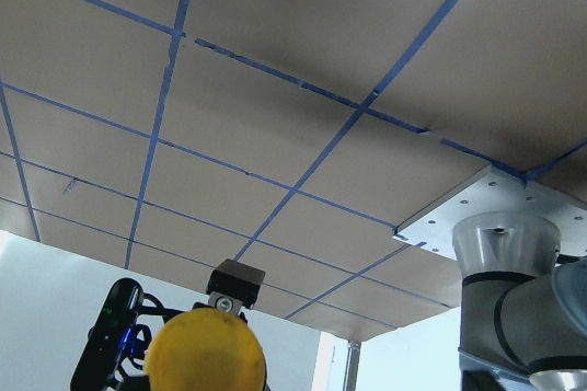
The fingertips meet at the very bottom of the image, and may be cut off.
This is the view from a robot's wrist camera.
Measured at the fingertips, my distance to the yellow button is 0.042 m.
